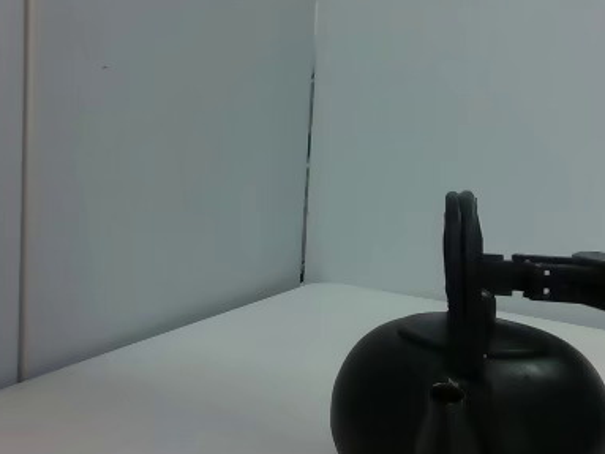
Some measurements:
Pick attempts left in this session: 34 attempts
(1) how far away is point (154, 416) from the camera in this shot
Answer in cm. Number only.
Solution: 59.1
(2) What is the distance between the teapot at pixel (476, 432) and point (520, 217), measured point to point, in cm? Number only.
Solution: 52.5
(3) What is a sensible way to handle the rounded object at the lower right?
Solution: Keep it level and steady in case there is liquid inside.
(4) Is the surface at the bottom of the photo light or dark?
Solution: Light
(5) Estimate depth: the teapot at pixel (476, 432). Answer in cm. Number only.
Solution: 40.8
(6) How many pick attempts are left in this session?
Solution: 34 attempts
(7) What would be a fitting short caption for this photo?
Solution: Black rounded pot in a pale corner
